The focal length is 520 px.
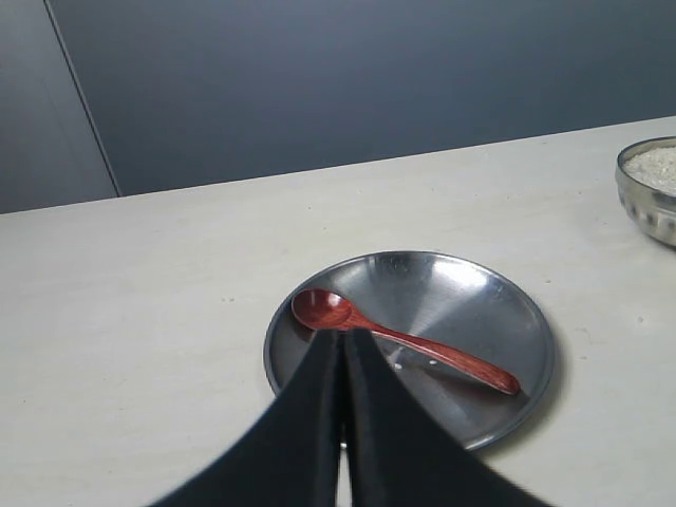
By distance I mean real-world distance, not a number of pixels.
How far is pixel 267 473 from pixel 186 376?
1.111 feet

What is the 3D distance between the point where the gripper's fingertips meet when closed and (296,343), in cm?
27.1

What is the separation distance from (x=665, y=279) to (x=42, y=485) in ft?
1.505

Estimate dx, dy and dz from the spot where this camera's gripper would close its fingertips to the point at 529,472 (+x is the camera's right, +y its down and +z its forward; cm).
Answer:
(10.3, 10.0, 16.5)

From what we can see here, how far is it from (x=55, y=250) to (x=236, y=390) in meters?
0.325

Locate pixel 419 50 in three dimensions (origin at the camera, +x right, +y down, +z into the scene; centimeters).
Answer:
(13.2, -28.6, 82.9)

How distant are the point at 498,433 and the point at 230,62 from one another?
2.290ft

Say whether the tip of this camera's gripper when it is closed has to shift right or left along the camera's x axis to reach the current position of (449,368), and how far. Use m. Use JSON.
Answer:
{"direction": "right", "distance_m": 0.074}

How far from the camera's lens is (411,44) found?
82.4cm

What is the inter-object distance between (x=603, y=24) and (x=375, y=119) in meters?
0.383

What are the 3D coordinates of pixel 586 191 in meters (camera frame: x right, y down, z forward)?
(0.261, -0.040, 0.548)

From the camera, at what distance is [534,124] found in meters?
0.901

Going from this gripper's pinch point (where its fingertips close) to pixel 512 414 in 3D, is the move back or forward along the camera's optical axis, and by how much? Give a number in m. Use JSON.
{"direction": "forward", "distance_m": 0.191}

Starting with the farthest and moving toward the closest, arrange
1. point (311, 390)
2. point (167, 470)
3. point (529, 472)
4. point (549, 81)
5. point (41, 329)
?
point (549, 81)
point (41, 329)
point (167, 470)
point (529, 472)
point (311, 390)

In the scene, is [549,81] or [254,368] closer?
[254,368]

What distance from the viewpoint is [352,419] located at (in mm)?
86

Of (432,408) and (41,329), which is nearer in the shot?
(432,408)

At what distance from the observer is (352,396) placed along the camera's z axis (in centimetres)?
8.8

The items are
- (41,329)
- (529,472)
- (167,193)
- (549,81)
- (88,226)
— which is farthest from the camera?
(549,81)

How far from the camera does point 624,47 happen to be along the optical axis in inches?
33.22

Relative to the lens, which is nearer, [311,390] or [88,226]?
[311,390]

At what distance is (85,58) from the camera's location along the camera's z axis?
81.1 cm

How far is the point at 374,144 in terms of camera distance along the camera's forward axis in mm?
902

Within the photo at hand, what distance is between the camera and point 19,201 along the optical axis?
82.8cm

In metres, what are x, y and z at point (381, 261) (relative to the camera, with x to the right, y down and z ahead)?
(0.039, 0.027, 0.448)

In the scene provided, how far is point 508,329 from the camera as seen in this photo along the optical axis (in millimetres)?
372

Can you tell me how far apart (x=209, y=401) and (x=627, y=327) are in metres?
0.296
